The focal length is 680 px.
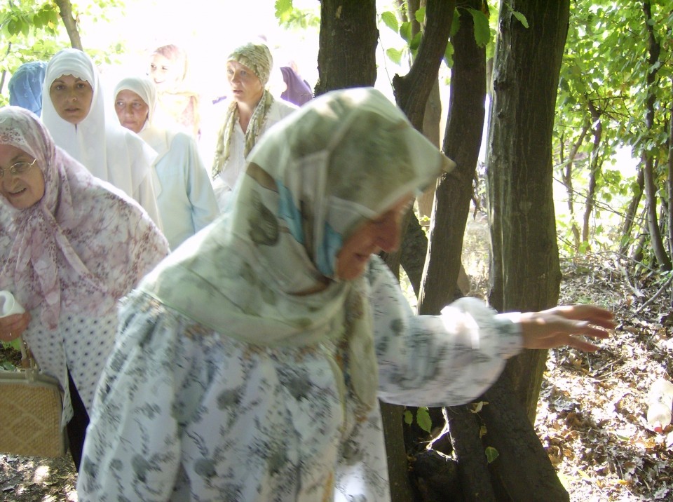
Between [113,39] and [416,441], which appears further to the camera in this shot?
[113,39]

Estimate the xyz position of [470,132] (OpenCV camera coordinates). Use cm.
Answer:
(67, -59, 337)

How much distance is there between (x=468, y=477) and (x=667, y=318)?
10.3ft

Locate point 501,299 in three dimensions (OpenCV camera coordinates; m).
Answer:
(0.84, 0.25, 3.45)

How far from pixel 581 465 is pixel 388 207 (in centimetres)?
350

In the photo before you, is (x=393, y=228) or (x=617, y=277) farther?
(x=617, y=277)

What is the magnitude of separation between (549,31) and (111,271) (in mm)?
2188

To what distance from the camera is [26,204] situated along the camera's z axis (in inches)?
115

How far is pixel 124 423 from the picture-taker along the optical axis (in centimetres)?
136

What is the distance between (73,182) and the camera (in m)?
3.04

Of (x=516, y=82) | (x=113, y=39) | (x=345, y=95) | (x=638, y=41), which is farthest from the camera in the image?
(x=113, y=39)

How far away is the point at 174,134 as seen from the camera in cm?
450

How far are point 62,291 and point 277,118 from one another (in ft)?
7.36

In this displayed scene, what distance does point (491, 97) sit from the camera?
3529 mm

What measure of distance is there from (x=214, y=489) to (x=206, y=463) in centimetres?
7

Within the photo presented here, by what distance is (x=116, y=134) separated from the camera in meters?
4.00

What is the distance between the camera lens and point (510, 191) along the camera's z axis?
3.12 metres

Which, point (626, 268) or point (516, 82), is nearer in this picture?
point (516, 82)

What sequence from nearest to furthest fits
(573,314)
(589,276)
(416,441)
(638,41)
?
(573,314) → (416,441) → (638,41) → (589,276)

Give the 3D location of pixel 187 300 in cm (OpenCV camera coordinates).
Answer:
(-30, 10, 137)

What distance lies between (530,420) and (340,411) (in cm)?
222

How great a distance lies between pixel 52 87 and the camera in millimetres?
4023

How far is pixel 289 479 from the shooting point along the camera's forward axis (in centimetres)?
147
